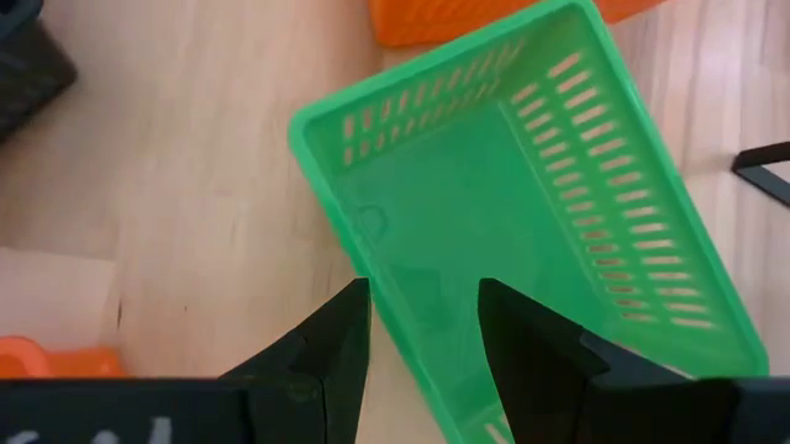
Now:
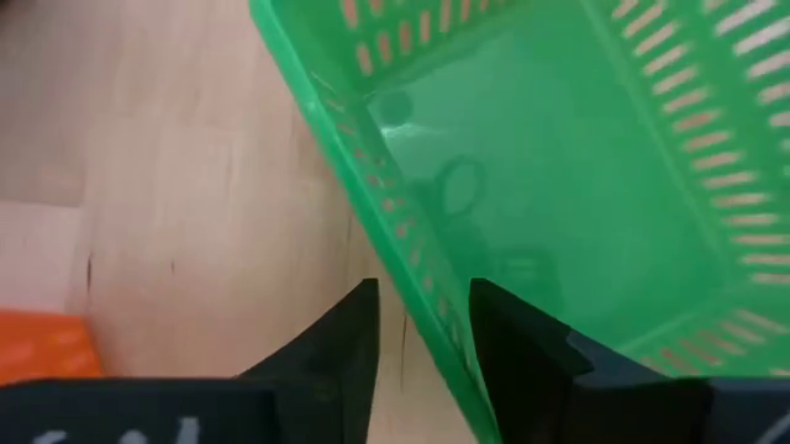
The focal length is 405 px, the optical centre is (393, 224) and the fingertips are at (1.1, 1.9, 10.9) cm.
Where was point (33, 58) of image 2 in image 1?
[79, 137]
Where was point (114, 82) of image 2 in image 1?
[143, 157]
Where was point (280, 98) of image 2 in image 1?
[276, 175]
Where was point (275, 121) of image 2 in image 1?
[273, 193]
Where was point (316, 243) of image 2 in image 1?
[303, 291]
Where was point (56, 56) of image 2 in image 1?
[96, 135]
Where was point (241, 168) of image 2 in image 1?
[244, 230]
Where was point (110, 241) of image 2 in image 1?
[137, 286]
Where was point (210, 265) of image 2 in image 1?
[218, 308]
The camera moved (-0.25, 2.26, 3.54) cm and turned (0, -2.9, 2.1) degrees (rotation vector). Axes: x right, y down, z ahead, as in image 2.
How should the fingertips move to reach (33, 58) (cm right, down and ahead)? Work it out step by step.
In image 1: (79, 137)
Lens distortion: small
Corrected for the turn = (79, 137) rotated by (0, 2.9, -2.1) degrees = (108, 151)
Parallax in y = 151 - 58 = 93 px
Pixels from centre = 151 - 224 = -73 px
Depth = (focal length * move down - pixels from centre * move ahead) / parallax = (405 * 2.26 - (-73) * 3.54) / 93 = (915.3 - (-258.42)) / 93 = 1173.72 / 93 = 12.6 cm
Right of the camera = (x - centre x) * depth / focal length = (33 - 393) * 12.6 / 405 = -11.2 cm
Down from the camera = (y - centre y) * depth / focal length = (58 - 224) * 12.6 / 405 = -5.2 cm
Offset = (right, down, depth) - fingertips = (-11.2, -5.2, 12.6) - (1.1, 1.9, 10.9) = (-12.3, -7.1, 1.7) cm
Between the fingers? no
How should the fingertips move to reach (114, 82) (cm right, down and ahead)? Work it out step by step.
In image 1: (143, 157)
Lens distortion: small
Corrected for the turn = (143, 157) rotated by (0, 2.9, -2.1) degrees = (168, 168)
Parallax in y = 168 - 82 = 86 px
Pixels from centre = 168 - 224 = -56 px
Depth = (focal length * move down - pixels from centre * move ahead) / parallax = (405 * 2.26 - (-56) * 3.54) / 86 = (915.3 - (-198.24)) / 86 = 1113.54 / 86 = 12.9 cm
Right of the camera = (x - centre x) * depth / focal length = (114 - 393) * 12.9 / 405 = -8.9 cm
Down from the camera = (y - centre y) * depth / focal length = (82 - 224) * 12.9 / 405 = -4.5 cm
Offset = (right, down, depth) - fingertips = (-8.9, -4.5, 12.9) - (1.1, 1.9, 10.9) = (-10.0, -6.4, 2.0) cm
Between the fingers? no
